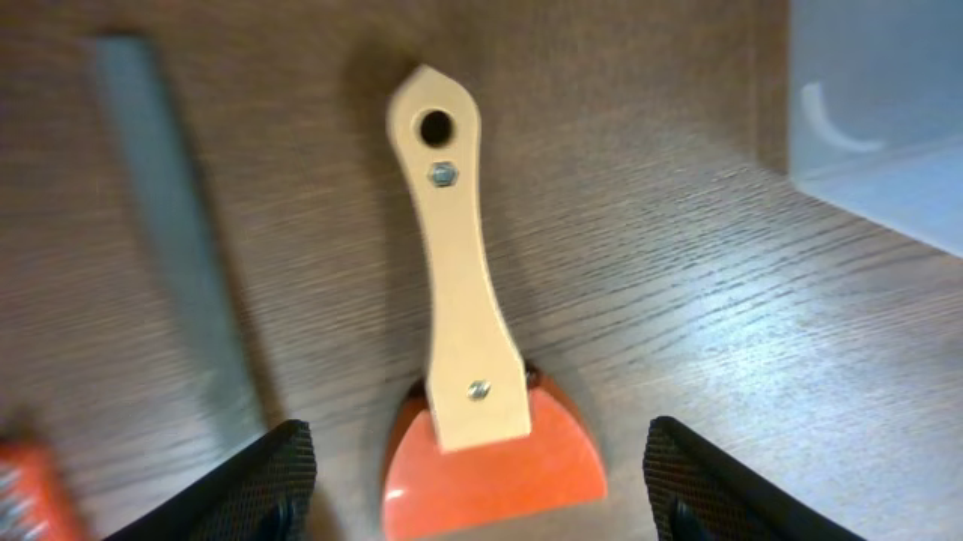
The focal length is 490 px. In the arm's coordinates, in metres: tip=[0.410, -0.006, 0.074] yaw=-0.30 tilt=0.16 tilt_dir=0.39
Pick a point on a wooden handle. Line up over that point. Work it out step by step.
Wooden handle: pixel (476, 367)
Where the gripper would land: (455, 304)
Offset right in the image ≈ 0.006 m
Offset up in the image ≈ -0.024 m
Image right, in the arm's axes = (cos(yaw), sin(yaw)) = (cos(-0.30), sin(-0.30)) = (0.955, -0.296)
Image up, in the arm's axes = (-sin(yaw), cos(yaw)) = (0.296, 0.955)
Move = offset right × image right + offset up × image up = 0.006 × (0.955, -0.296) + (-0.024) × (0.296, 0.955) = (-0.001, -0.025) m
New position = tip + move = (0.410, -0.006) + (-0.001, -0.025) = (0.409, -0.031) m
Distance to move = √((-0.001)² + (-0.025)²) = 0.025 m
Lined up to begin with (within 0.02 m)? 0.025 ≥ 0.02, so no
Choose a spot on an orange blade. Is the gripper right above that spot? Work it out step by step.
Orange blade: pixel (522, 475)
Where the gripper would land: (455, 304)
Offset right in the image ≈ 0.027 m
Offset up in the image ≈ -0.080 m
Image right, in the arm's axes = (cos(yaw), sin(yaw)) = (cos(-0.30), sin(-0.30)) = (0.955, -0.296)
Image up, in the arm's axes = (-sin(yaw), cos(yaw)) = (0.296, 0.955)
Move = offset right × image right + offset up × image up = 0.027 × (0.955, -0.296) + (-0.080) × (0.296, 0.955) = (0.002, -0.084) m
New position = tip + move = (0.410, -0.006) + (0.002, -0.084) = (0.412, -0.090) m
Distance to move = √(0.002² + (-0.084)²) = 0.084 m
Lined up (within 0.02 m)? 0.084 ≥ 0.02, so no
